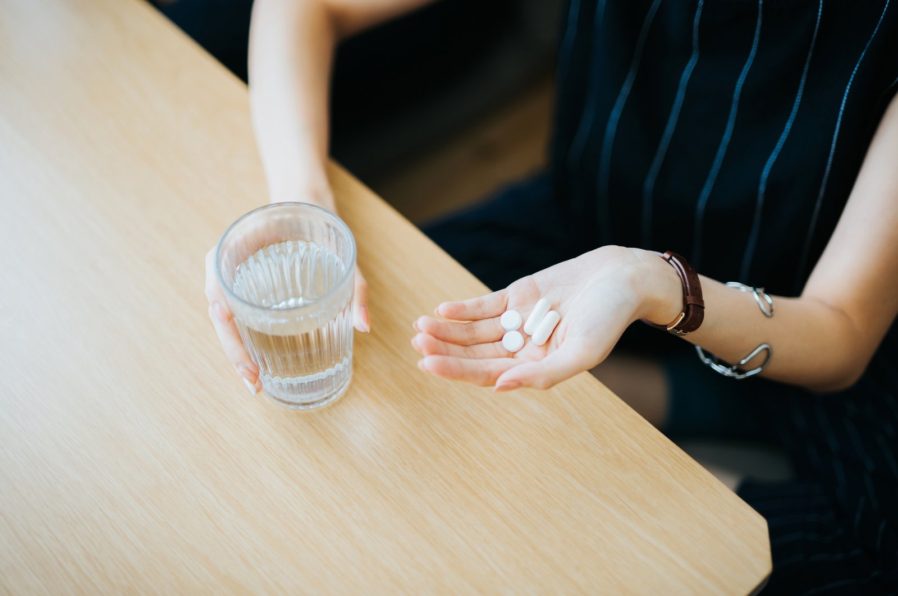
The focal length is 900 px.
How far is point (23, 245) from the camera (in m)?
0.610
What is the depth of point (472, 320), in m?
0.557
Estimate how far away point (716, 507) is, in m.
0.524
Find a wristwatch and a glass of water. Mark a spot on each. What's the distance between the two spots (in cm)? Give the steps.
Wristwatch: at (688, 298), depth ≈ 58.7 cm
Glass of water: at (293, 298), depth ≈ 57.0 cm
Offset in the image plane ≈ 25.3 cm
Depth offset = 58.7 - 57.0 = 1.7 cm
Total distance = √(offset in the image plane² + depth offset²) = √(25.3² + 1.7²) = 25.4 cm
